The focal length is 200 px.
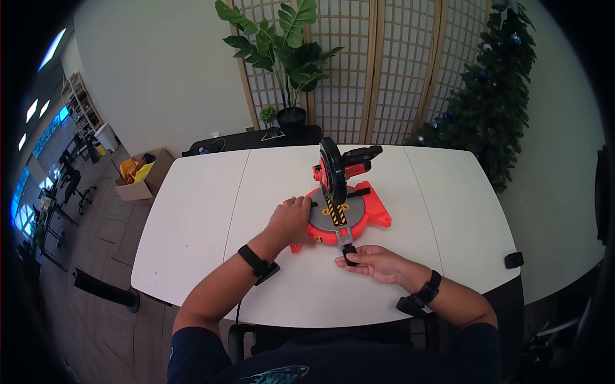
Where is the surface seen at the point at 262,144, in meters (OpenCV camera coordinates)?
(-0.313, -0.321, 1.183)

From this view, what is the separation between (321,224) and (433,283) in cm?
28.7

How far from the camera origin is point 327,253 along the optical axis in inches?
19.18

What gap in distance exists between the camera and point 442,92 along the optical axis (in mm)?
1030

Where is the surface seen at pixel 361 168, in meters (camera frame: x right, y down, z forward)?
(0.100, -0.054, 0.390)

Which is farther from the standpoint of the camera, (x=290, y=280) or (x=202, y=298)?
(x=290, y=280)

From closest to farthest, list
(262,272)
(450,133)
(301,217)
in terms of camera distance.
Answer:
(262,272)
(301,217)
(450,133)

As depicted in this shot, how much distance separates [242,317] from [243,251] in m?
0.195

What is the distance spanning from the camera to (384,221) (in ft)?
1.515

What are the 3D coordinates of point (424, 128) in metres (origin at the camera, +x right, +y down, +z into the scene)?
(0.807, -0.478, 1.178)

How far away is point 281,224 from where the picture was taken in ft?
1.277

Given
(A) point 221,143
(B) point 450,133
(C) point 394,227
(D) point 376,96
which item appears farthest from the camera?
(A) point 221,143

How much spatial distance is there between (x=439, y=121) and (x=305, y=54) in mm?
962

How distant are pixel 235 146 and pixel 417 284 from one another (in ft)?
4.048

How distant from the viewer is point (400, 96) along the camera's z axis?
3.611 feet

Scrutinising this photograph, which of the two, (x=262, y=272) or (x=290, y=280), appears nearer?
(x=262, y=272)

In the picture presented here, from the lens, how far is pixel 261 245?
0.353 m

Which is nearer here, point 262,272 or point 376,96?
point 262,272

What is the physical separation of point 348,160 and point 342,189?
0.180 feet

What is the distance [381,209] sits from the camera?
46.8cm

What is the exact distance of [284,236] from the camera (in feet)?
1.259

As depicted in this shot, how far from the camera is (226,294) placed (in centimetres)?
29.5

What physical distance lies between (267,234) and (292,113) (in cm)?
93.8
